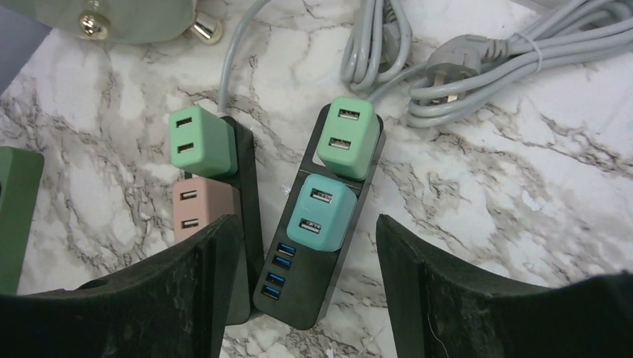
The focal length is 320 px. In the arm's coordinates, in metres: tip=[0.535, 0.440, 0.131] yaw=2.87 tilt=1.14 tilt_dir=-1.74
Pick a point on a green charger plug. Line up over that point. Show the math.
Green charger plug: pixel (20, 162)
Spot straight below the gripper: (321, 228)
Gap right in the image ≈ -0.316 m
Gap up in the image ≈ 0.081 m
Image right, in the arm's axes = (cos(yaw), sin(yaw)) = (cos(2.87), sin(2.87)) = (-0.963, 0.268)
Image up, in the arm's axes = (-sin(yaw), cos(yaw)) = (-0.268, -0.963)
Move = gap right × image right + gap up × image up = -0.316 × (-0.963, 0.268) + 0.081 × (-0.268, -0.963) = (0.283, -0.163) m
Target = tip + move = (0.535, 0.440) + (0.283, -0.163) = (0.818, 0.277) m
Distance to move = √(0.283² + (-0.163)²) = 0.327 m
Lined up before moving (within 0.02 m)? 0.327 ≥ 0.02, so no
